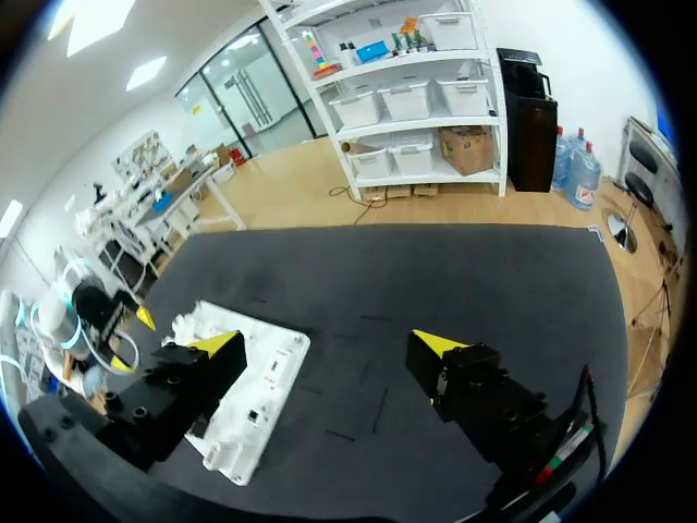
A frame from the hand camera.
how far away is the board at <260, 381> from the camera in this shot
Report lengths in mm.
276
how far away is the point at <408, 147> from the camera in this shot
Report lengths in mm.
1292
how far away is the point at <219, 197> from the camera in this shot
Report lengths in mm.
1736
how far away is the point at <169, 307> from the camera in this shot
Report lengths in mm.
494
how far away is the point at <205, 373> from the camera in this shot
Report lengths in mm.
67
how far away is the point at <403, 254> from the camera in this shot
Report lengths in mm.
345
